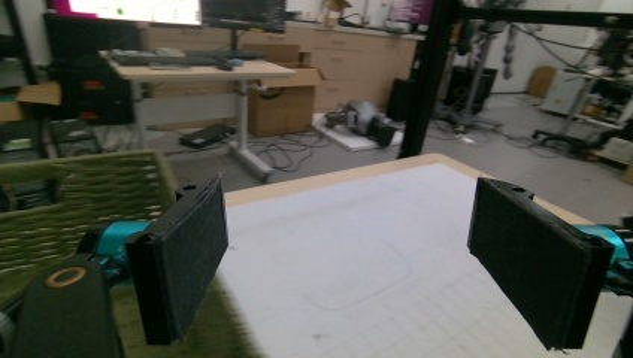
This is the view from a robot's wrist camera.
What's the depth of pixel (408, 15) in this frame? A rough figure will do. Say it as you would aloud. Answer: three hundred fifty-six centimetres
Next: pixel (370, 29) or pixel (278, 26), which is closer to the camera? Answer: pixel (278, 26)
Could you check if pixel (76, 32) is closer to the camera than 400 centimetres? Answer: yes
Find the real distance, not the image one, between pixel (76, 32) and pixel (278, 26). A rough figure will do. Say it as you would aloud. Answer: one hundred fifty-nine centimetres
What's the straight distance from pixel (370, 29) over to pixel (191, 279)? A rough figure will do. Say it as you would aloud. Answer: three hundred fifty-five centimetres
